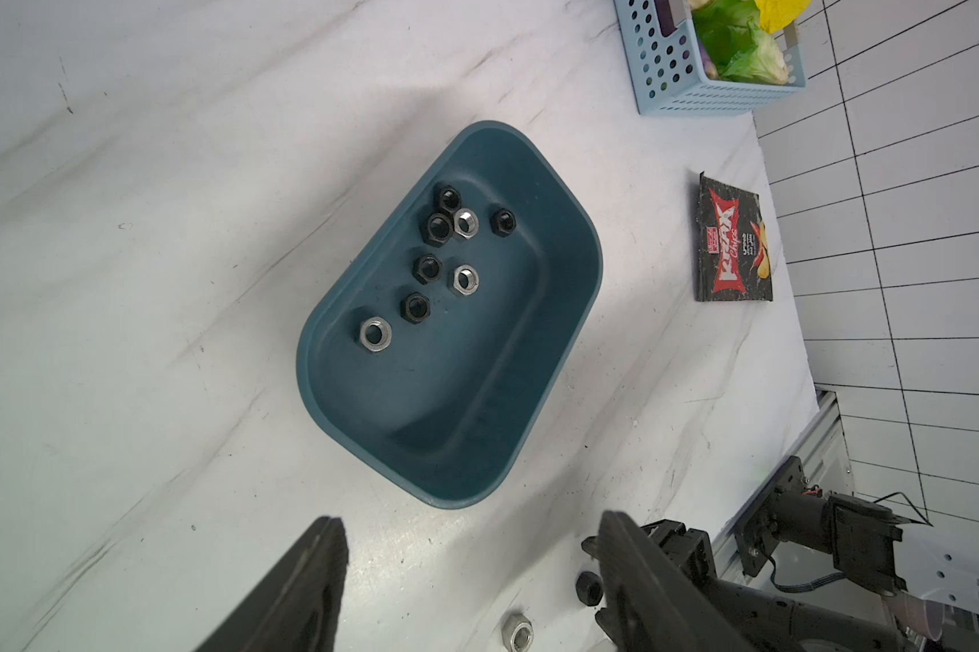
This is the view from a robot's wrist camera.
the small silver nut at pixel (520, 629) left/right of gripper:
right
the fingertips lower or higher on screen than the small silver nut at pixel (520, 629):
higher
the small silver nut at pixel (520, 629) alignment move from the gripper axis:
right by 5.0 centimetres, down by 28.6 centimetres
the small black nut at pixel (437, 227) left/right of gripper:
left
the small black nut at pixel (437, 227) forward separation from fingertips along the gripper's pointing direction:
25.0 centimetres
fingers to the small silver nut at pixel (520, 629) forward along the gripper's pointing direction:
11.6 centimetres
